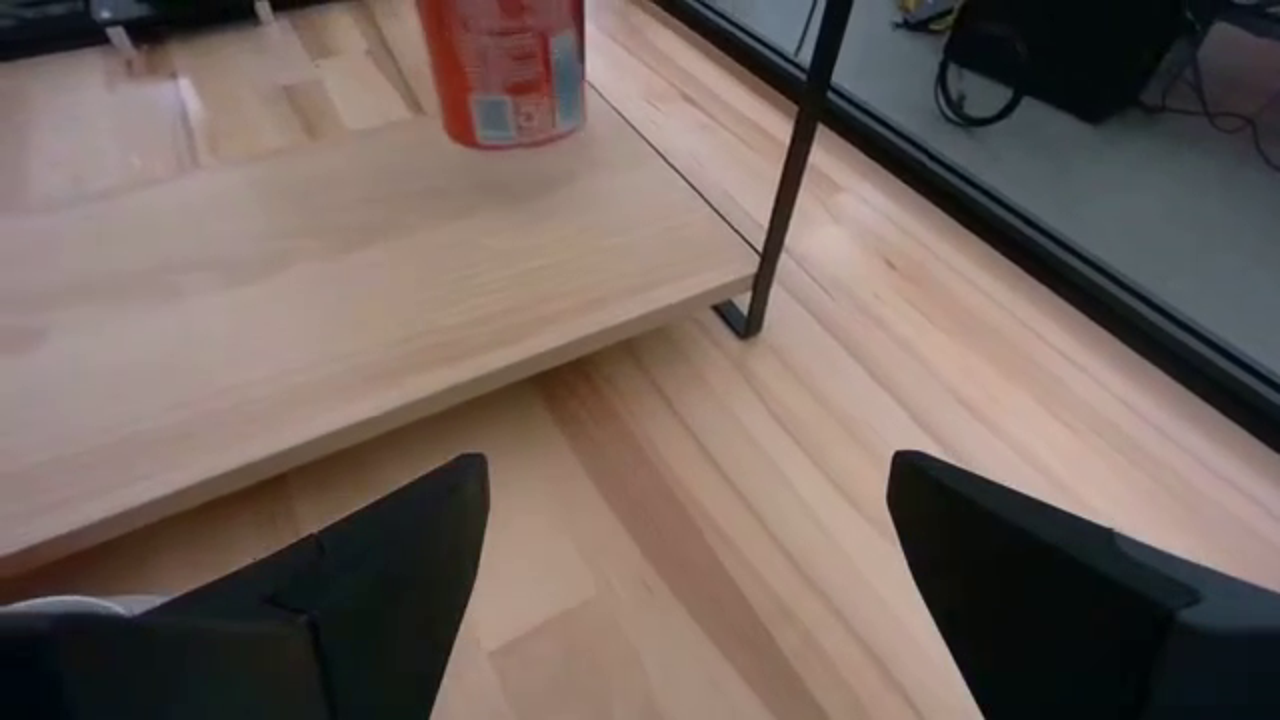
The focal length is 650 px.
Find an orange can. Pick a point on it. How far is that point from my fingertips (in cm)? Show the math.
Where the fingertips would meet: at (699, 475), depth: about 10.9 cm
Orange can: at (505, 43), depth: about 27.9 cm
Ahead = object depth - fingertip depth = 27.9 - 10.9 = 17.0 cm
Right of the fingertips: about -6.7 cm
Down from the fingertips: about -15.8 cm
Total distance = sqrt(ahead^2 + right^2 + down^2) = sqrt(17.0^2 + (-6.7)^2 + (-15.8)^2) = 24.2 cm
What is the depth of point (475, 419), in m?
0.293
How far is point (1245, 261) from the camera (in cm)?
161.1
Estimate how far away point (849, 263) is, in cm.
36.8
